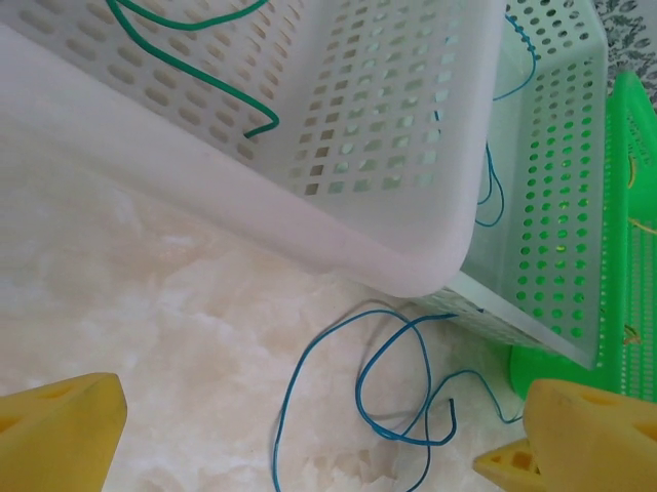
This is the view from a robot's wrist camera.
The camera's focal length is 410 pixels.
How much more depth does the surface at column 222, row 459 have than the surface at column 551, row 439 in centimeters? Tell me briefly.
By about 10.6 cm.
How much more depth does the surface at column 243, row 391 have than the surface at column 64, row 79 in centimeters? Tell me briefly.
By about 13.4 cm.
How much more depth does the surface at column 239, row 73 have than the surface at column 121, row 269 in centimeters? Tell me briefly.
By about 3.8 cm.
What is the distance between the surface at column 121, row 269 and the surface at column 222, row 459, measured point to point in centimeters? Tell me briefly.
About 10.1 cm.
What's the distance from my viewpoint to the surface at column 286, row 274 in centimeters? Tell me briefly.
Depth: 22.4 cm.
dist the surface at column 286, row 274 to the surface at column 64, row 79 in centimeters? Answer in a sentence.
I'd say 16.4 cm.
